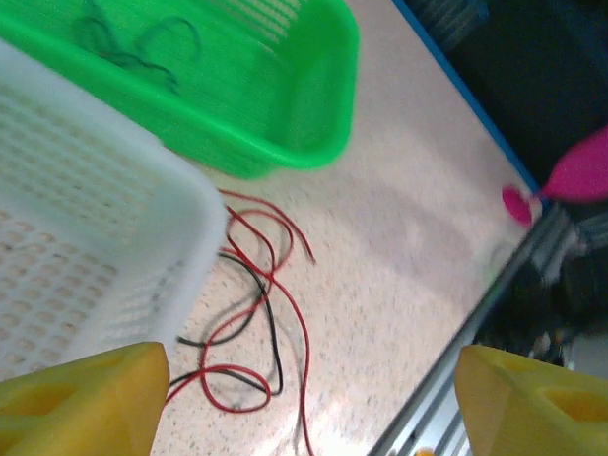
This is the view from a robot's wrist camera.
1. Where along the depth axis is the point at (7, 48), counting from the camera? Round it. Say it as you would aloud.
twenty-one centimetres
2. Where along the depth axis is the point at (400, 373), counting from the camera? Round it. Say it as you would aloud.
thirty-nine centimetres
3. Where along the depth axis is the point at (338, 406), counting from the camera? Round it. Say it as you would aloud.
thirty-four centimetres
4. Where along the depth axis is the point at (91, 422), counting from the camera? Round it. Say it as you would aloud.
six centimetres
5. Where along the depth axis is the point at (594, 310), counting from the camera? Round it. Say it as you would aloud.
forty centimetres
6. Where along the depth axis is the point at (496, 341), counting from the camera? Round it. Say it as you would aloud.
forty-seven centimetres
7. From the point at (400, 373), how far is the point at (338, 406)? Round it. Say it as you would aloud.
eight centimetres
